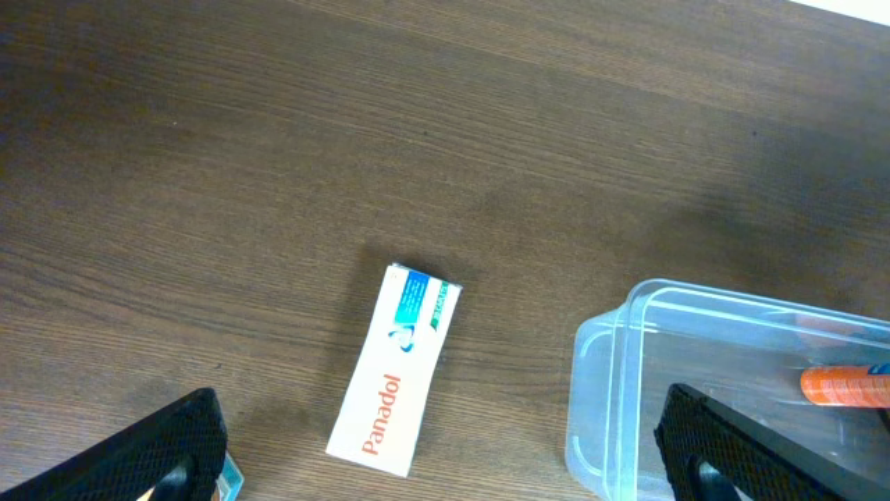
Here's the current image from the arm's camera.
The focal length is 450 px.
Between the container at (x=725, y=341) and the box at (x=376, y=432), which sits closer to the robot's fingertips?
the box
left or right: which way does the box at (x=376, y=432) go to reach the orange bottle?
right
